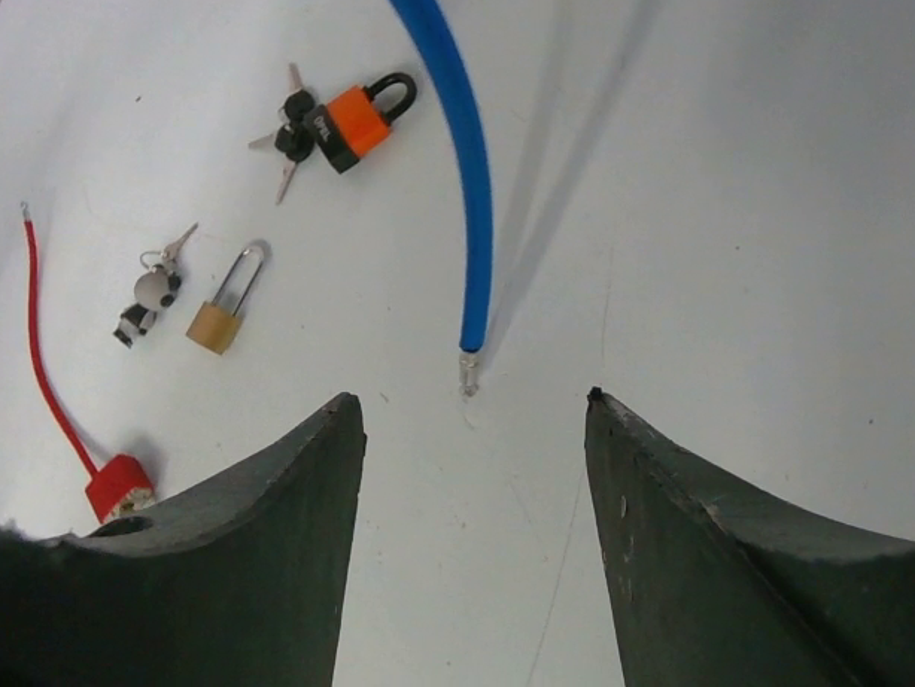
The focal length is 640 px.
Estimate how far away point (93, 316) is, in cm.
46.4
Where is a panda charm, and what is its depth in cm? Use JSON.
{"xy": [157, 285], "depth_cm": 43.0}
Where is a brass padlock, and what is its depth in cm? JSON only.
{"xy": [213, 328], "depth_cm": 40.5}
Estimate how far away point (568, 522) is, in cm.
31.2
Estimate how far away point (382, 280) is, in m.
0.384
